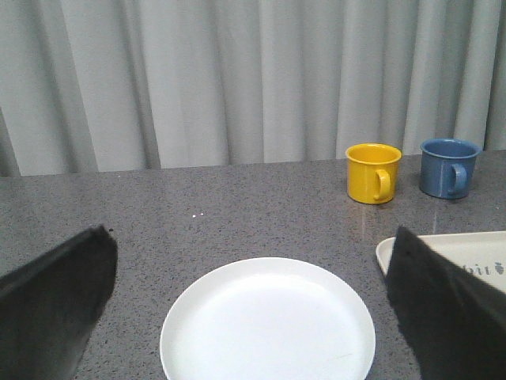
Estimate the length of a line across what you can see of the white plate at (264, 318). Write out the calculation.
Real span ≈ 18.9 cm
Opposite edges: (166, 319), (371, 319)
Apparent span = 371 - 166 = 205 px
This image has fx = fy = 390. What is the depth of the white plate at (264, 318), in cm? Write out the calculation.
Depth = focal length × real span / apparent span = 390 × 18.9 / 205 = 36.0 cm
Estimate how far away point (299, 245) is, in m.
0.500
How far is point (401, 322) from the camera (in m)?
0.093
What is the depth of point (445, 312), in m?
0.077
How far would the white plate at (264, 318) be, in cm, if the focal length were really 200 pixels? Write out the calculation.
Depth = focal length × real span / apparent span = 200 × 18.9 / 205 = 18.4 cm
